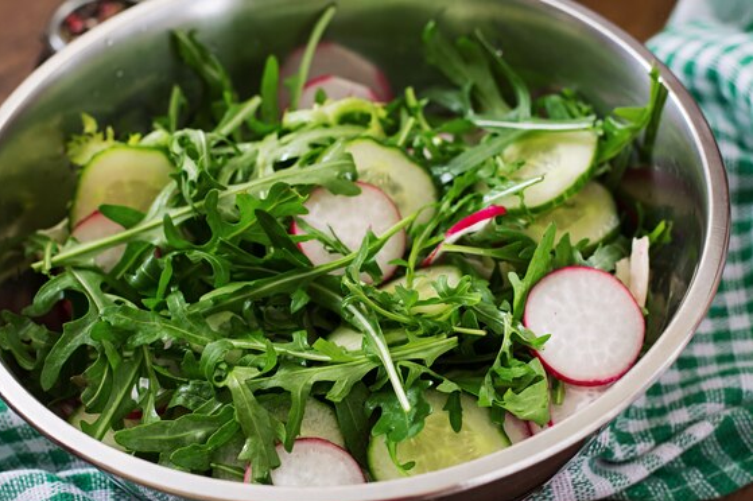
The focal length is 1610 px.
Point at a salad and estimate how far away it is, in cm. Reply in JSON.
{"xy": [340, 267], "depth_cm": 49.6}
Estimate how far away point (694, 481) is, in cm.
51.8
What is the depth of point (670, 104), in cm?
52.7
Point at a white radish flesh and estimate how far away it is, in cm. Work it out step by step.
Location: (585, 325)
Edge pixels: (547, 275), (623, 375)
Size in pixels = √((623 − 547)² + (375 − 275)²) = 126 px
Real size ≈ 3.8 cm
Depth = focal length × real size ÷ size in pixels = 1610 × 3.8 ÷ 126 = 48.6 cm
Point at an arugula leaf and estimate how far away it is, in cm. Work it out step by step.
Location: (74, 326)
Edge pixels: (47, 389), (84, 271)
Size in pixels = √((84 − 47)² + (389 − 271)²) = 124 px
Real size ≈ 3.9 cm
Depth = focal length × real size ÷ size in pixels = 1610 × 3.9 ÷ 124 = 50.6 cm
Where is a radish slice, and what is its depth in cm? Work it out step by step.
Location: (314, 466)
Edge pixels: (247, 469), (360, 466)
Size in pixels = √((360 − 247)² + (469 − 466)²) = 113 px
Real size ≈ 3.2 cm
Depth = focal length × real size ÷ size in pixels = 1610 × 3.2 ÷ 113 = 45.6 cm
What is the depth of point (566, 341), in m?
0.482
